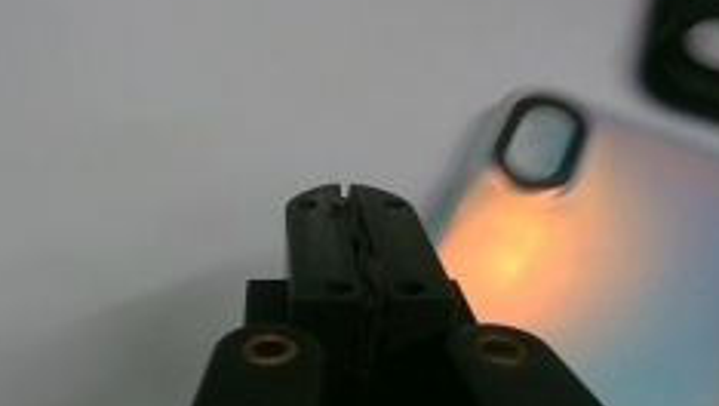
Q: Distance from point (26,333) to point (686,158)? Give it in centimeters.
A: 17.0 cm.
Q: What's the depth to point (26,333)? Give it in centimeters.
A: 14.0 cm.
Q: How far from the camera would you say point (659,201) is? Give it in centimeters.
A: 17.8 cm.
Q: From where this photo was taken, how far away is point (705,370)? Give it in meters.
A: 0.154 m.
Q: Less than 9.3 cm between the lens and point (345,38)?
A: Nope.
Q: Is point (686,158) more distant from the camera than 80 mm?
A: Yep.
